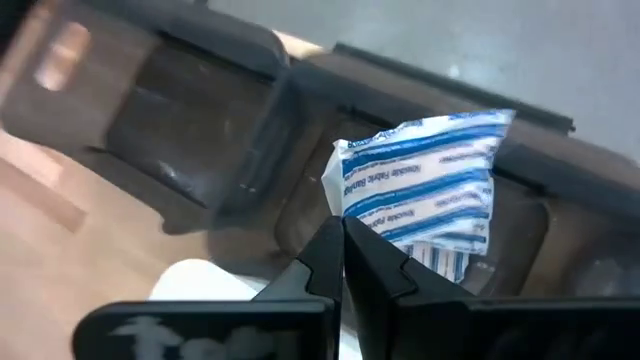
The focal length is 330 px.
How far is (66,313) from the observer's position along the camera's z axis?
290 mm

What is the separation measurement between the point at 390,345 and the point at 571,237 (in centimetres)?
21.7

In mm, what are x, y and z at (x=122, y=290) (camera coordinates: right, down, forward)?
(-171, 98, 283)

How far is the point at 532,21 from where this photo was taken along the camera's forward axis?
10.38 inches

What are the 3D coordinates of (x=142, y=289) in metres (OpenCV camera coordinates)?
(-0.151, 0.095, 0.279)

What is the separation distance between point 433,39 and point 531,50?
3.01 inches

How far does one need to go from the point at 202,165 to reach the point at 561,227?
11.11 inches

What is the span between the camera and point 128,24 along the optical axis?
0.33m

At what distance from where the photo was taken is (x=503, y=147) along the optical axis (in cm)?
20.2

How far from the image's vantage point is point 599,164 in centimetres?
19.6

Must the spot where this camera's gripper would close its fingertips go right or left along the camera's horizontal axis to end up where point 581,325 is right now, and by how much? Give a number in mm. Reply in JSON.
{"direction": "right", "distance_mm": 18}

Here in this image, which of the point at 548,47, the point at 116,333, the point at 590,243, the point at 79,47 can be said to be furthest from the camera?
the point at 79,47

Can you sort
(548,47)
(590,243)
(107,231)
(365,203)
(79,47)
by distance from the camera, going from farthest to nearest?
1. (79,47)
2. (107,231)
3. (548,47)
4. (590,243)
5. (365,203)

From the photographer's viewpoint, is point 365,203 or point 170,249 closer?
point 365,203

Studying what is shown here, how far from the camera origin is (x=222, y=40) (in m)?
0.26

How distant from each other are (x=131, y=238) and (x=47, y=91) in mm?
199

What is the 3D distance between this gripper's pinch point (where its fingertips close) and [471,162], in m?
0.06

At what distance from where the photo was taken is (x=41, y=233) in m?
0.31

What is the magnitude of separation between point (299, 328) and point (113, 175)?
312mm

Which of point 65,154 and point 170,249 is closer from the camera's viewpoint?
point 170,249

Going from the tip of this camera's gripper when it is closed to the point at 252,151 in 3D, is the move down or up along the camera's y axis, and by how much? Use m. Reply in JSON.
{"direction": "up", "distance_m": 0.036}

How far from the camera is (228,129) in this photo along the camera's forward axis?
293mm

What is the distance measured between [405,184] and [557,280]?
0.542ft

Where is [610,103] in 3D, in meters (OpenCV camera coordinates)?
(0.215, -0.056, 0.236)

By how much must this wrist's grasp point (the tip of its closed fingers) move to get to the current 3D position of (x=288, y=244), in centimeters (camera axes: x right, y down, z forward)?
(-3.3, 3.3, 14.7)

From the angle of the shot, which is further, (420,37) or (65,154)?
(65,154)

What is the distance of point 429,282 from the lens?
0.07m
